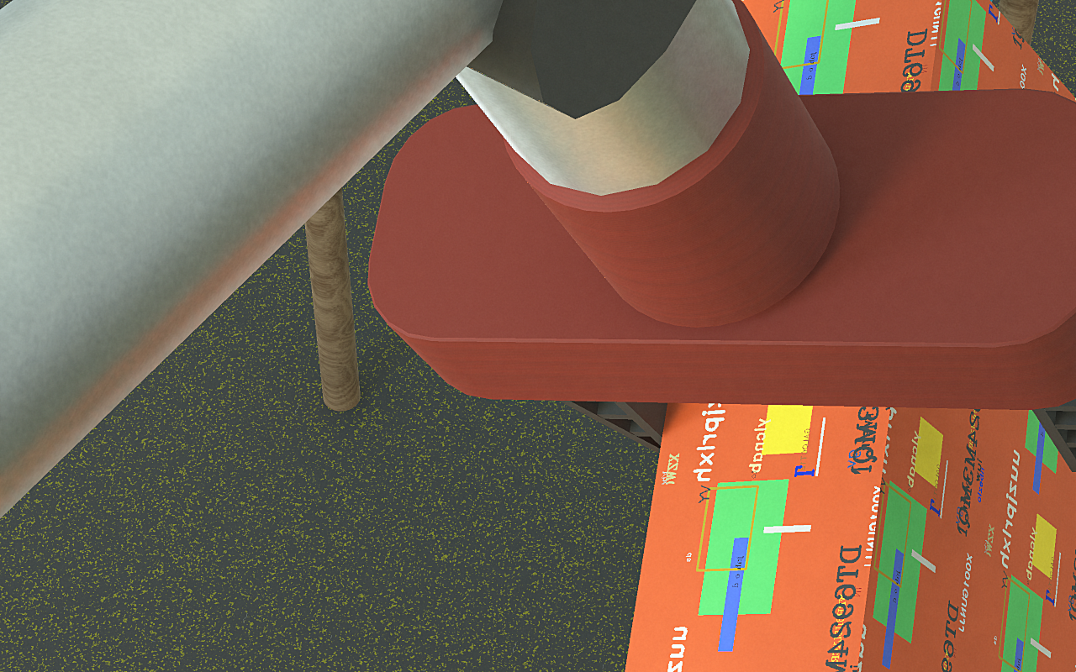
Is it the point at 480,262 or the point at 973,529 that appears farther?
the point at 973,529

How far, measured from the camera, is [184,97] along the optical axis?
310mm

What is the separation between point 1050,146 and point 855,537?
0.378 feet

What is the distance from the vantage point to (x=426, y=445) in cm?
195.6

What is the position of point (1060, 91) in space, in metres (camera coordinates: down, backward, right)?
(-0.061, -0.662, 0.131)

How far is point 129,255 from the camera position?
29.7 cm

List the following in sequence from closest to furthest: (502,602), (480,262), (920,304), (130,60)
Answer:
(130,60) → (920,304) → (480,262) → (502,602)

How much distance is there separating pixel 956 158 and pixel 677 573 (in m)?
0.138

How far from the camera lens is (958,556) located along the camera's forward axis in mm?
595

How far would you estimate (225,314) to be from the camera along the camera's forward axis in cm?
204.1

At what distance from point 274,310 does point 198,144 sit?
1741mm

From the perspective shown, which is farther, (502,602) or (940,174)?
(502,602)

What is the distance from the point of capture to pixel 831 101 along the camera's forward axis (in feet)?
1.656

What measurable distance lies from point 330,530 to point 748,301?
144.1 cm

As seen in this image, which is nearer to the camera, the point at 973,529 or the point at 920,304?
the point at 920,304

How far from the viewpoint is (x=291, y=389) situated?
199.2 centimetres

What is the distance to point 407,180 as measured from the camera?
0.534 metres

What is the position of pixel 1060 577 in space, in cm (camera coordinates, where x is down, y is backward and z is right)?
(5.8, -63.9, 12.6)

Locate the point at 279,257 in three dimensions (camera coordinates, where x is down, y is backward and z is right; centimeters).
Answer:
(-6.2, -208.0, -20.3)

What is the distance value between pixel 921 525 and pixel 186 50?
0.305 metres

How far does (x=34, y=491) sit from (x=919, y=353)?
1.517m

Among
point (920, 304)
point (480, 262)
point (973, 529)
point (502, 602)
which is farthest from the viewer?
point (502, 602)

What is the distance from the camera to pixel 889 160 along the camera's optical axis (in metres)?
0.495
